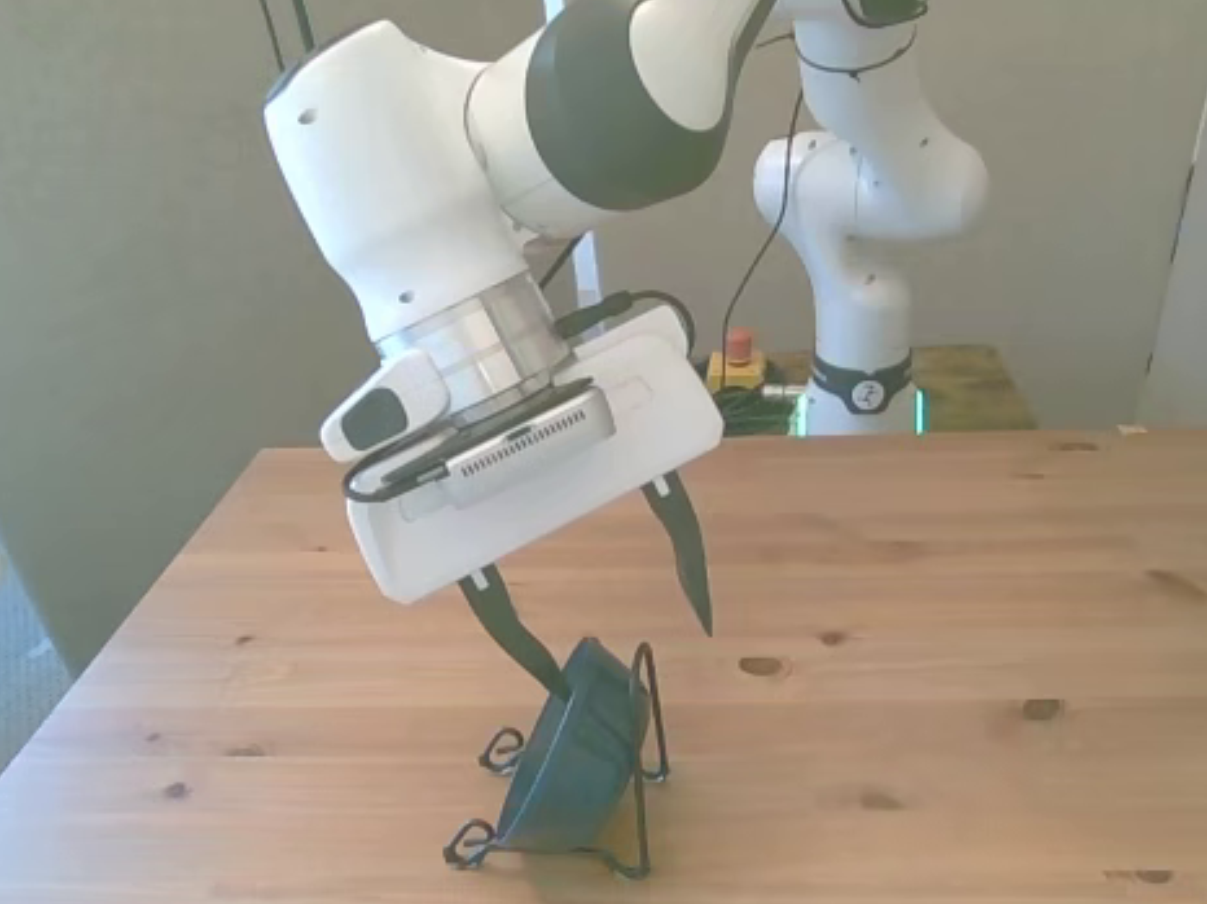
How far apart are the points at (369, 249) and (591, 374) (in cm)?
12.2
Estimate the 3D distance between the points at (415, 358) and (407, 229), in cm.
5.9
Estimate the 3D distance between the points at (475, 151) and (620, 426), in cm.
15.4
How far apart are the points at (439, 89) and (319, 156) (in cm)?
7.3
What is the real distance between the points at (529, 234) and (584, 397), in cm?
9.0
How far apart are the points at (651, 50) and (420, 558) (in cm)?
27.0
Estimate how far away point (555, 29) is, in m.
0.46
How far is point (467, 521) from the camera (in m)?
0.53
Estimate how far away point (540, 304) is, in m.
0.51
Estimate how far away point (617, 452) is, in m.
0.54
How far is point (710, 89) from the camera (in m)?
0.47
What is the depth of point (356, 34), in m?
0.45
